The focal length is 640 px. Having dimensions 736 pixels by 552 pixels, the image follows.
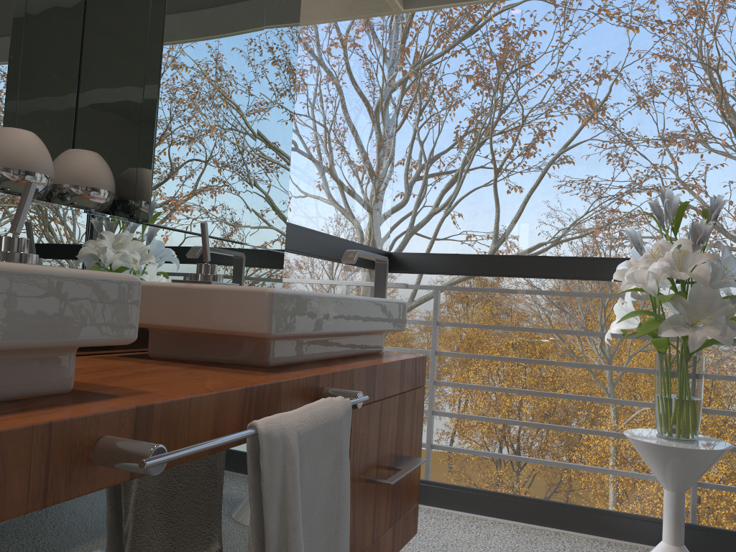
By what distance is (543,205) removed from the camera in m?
4.77

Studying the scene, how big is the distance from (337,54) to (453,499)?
124 inches

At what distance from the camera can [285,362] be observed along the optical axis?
1.25m

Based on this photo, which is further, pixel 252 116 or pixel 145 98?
pixel 252 116

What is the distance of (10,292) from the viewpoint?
629mm

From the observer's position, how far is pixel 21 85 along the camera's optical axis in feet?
4.37

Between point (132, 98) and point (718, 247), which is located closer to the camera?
point (132, 98)

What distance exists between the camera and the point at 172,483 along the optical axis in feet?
2.79

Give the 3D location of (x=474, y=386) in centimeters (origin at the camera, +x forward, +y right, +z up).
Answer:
(687, 114, -126)

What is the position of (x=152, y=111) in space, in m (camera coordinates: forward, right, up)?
(1.38, -0.47, 0.34)

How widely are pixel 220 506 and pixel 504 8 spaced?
15.3 m

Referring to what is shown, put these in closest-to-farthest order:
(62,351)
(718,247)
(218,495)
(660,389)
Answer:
1. (62,351)
2. (218,495)
3. (660,389)
4. (718,247)

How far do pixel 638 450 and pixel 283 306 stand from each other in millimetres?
1390

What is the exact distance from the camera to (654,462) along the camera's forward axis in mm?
1939

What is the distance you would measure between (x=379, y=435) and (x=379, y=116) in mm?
12667

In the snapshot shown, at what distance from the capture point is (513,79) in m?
5.04

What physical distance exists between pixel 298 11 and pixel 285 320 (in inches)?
48.1

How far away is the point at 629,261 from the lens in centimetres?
205

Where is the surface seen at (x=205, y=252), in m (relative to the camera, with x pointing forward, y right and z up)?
(1.20, -0.31, 0.03)

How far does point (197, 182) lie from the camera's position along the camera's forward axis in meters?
1.51

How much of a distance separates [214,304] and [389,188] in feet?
13.4

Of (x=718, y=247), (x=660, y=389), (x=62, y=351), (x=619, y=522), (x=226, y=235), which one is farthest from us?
(x=718, y=247)

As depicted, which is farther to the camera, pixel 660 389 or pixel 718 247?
pixel 718 247
